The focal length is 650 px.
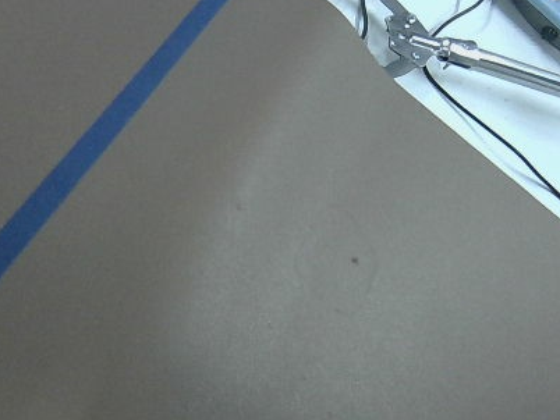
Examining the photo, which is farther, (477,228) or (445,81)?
(445,81)

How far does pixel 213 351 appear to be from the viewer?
243 mm

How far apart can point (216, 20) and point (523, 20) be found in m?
0.46

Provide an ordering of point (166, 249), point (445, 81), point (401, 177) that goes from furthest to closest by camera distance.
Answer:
point (445, 81) > point (401, 177) > point (166, 249)

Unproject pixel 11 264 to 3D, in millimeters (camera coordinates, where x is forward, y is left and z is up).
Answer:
(220, 91, -19)

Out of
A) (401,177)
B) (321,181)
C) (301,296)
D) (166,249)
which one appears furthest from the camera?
(401,177)

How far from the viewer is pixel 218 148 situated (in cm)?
28.3

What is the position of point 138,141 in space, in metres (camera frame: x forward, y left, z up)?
(0.265, 0.057, 0.028)

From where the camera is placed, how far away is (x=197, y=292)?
0.25m

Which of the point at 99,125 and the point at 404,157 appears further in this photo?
the point at 404,157

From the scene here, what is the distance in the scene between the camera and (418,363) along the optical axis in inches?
11.35

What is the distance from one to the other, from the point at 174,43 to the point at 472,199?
0.578 feet

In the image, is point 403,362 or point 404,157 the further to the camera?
point 404,157

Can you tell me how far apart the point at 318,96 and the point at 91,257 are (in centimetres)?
14.7

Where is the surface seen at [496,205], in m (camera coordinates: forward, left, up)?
(0.360, -0.120, 0.003)

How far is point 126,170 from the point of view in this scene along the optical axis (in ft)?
0.84

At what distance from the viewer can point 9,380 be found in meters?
0.20

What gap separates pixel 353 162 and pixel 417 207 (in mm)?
41

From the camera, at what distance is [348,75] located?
0.34 m

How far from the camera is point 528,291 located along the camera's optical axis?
1.129 feet

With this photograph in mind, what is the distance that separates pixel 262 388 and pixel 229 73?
14.5 cm

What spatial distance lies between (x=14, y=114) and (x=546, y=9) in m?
0.56

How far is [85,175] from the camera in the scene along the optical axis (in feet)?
0.81
